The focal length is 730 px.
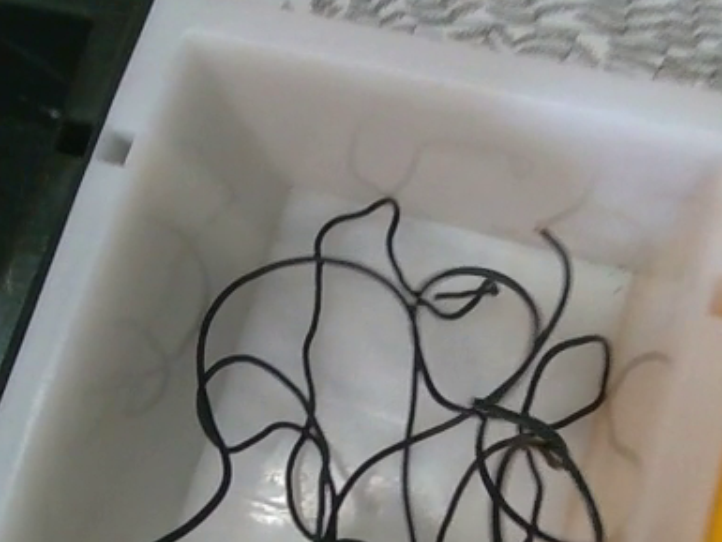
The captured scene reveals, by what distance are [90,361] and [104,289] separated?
14mm

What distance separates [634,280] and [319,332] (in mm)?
85

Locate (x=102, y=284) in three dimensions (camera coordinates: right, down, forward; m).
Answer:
(-0.048, 0.003, 0.136)

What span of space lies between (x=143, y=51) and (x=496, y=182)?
0.078 m

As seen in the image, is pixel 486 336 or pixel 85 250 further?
pixel 486 336

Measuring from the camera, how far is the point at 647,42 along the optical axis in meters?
0.211

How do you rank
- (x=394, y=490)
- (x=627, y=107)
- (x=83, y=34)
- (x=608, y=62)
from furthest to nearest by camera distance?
(x=608, y=62) > (x=394, y=490) > (x=83, y=34) > (x=627, y=107)

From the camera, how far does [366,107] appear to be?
0.147m

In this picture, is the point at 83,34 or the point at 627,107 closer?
the point at 627,107

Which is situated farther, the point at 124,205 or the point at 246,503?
the point at 246,503

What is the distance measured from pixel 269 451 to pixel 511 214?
8.9 centimetres

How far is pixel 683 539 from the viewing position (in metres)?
0.105

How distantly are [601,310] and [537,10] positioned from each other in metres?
0.091

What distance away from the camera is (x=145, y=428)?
16.3 cm

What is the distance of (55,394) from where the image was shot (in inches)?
5.16

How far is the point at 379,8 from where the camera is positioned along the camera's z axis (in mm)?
228

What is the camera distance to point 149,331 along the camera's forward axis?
0.510ft

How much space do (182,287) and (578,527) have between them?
111 mm

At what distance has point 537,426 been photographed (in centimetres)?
18.4

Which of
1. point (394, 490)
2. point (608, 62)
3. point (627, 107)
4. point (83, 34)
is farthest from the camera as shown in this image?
point (608, 62)

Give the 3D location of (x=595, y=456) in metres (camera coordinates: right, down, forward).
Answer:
(0.058, 0.046, 0.178)

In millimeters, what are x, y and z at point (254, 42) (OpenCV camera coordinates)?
(-20, -43, 141)

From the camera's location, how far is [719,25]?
209 millimetres
